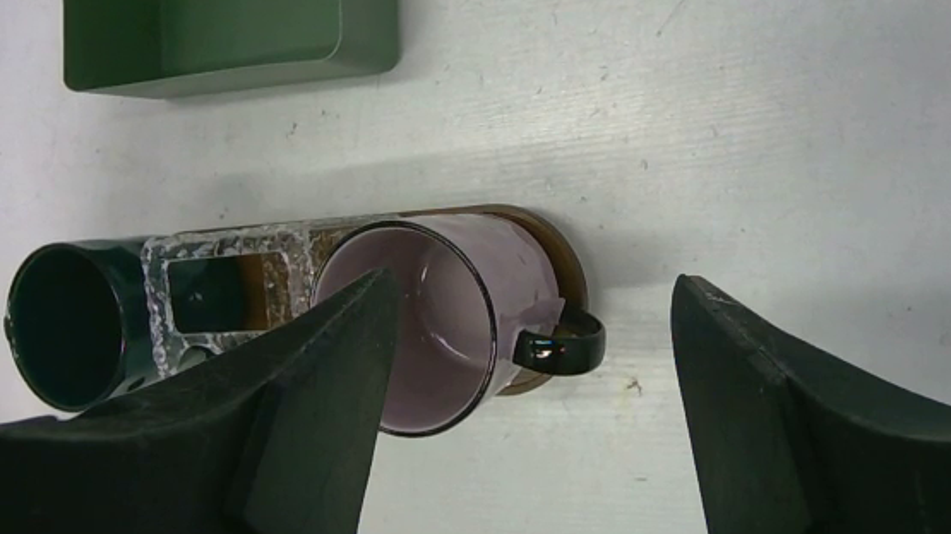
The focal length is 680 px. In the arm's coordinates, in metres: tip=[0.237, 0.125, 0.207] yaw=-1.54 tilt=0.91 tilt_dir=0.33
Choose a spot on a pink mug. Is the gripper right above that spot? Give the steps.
Pink mug: at (463, 327)
Spot straight below the gripper: (684, 231)
Gap right in the image: about -0.112 m
Gap up in the image: about -0.052 m
Image right, in the arm's axes = (cos(yaw), sin(yaw)) = (cos(-1.54), sin(-1.54)) = (0.031, -1.000)
Image up, in the arm's axes = (-sin(yaw), cos(yaw)) = (1.000, 0.031)
Move = gap right * image right + gap up * image up = -0.112 * (0.031, -1.000) + (-0.052) * (1.000, 0.031) = (-0.055, 0.110) m
New position = tip + move = (0.237, 0.125) + (-0.055, 0.110) = (0.182, 0.235) m
Length of the move = sqrt((-0.055)^2 + 0.110^2) = 0.123 m
Lined up (within 0.02 m)? 0.123 >= 0.02, so no
